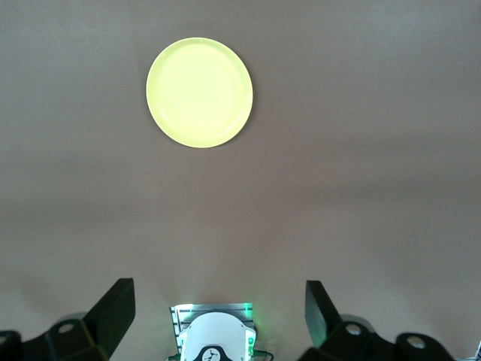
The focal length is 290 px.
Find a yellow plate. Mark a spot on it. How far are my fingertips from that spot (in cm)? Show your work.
Where the fingertips would meet: pixel (223, 287), depth ≈ 16.4 cm
Yellow plate: pixel (199, 84), depth ≈ 51.2 cm
Ahead = object depth − fingertip depth = 51.2 − 16.4 = 34.8 cm
Right of the fingertips ≈ -6.5 cm
Down from the fingertips ≈ -23.1 cm
Total distance = √(ahead² + right² + down²) = √(34.8² + (-6.5)² + (-23.1)²) = 42.3 cm
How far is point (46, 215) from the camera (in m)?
0.604
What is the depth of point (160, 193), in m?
0.586
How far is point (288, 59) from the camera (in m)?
0.499
